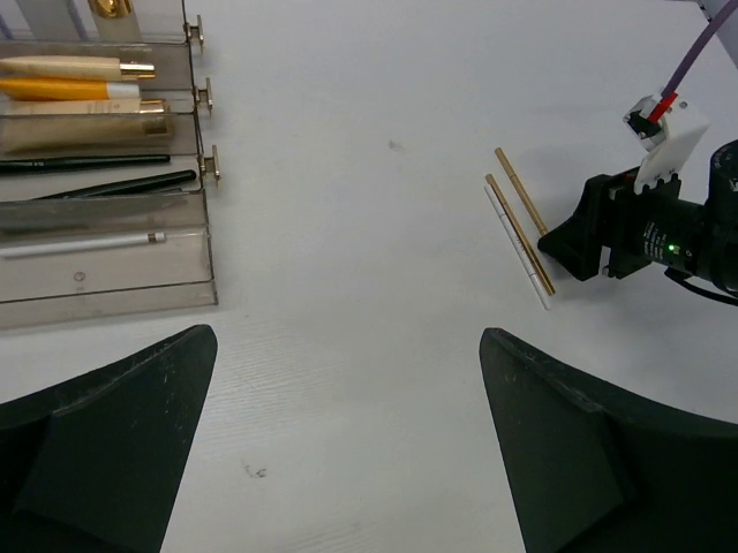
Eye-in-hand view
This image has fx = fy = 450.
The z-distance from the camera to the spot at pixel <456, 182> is 49.6 centimeters.
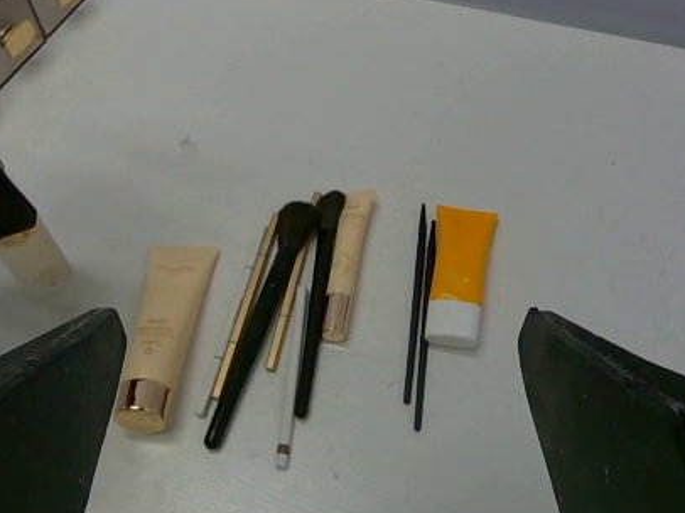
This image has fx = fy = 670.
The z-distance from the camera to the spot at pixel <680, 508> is 8.4 centimeters.
